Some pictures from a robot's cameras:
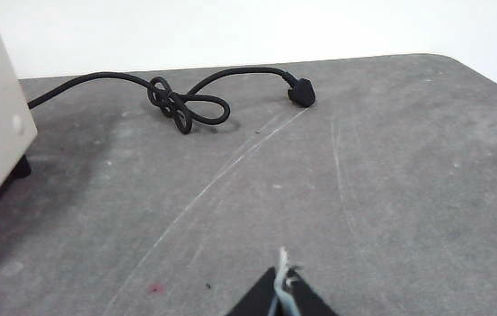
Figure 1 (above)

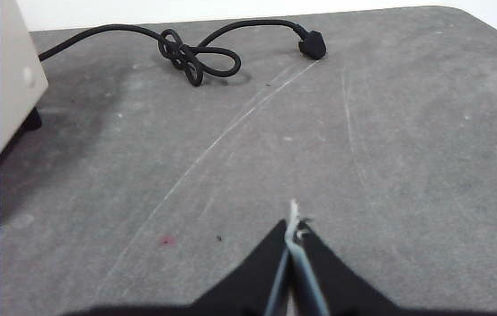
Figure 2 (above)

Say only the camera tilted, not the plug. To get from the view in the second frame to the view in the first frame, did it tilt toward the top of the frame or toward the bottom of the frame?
toward the top of the frame
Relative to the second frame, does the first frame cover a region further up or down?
up
